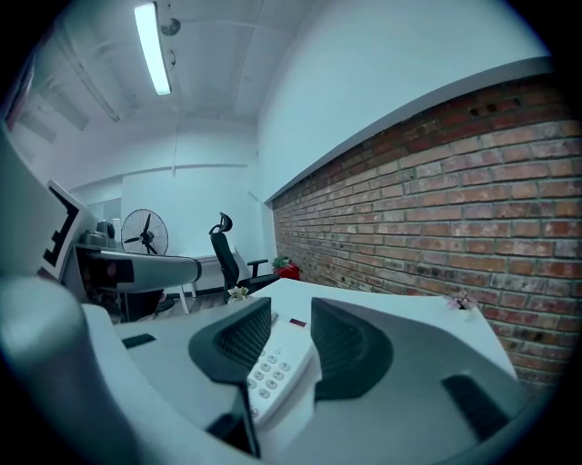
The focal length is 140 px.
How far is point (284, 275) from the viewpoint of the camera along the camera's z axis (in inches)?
57.37

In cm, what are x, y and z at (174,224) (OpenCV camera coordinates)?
(-174.6, -9.3, 169.9)

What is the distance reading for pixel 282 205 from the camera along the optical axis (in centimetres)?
180.2

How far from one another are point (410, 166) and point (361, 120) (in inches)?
11.49

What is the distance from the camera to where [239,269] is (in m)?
2.08

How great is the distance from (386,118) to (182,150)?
2673 millimetres

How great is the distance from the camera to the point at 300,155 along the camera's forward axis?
0.97 meters

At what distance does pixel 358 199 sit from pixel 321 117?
55.4 cm

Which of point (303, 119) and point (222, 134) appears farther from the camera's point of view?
point (222, 134)

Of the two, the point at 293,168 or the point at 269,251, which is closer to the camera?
the point at 293,168

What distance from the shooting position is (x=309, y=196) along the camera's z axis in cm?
117.9

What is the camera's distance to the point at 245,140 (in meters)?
2.14

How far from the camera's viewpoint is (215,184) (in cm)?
196.2

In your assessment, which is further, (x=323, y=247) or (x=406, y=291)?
(x=323, y=247)

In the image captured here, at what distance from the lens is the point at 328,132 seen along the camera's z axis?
666mm

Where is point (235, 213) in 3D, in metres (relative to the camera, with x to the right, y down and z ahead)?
(-0.881, -0.273, 2.085)

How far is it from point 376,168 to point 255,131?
2.50 metres
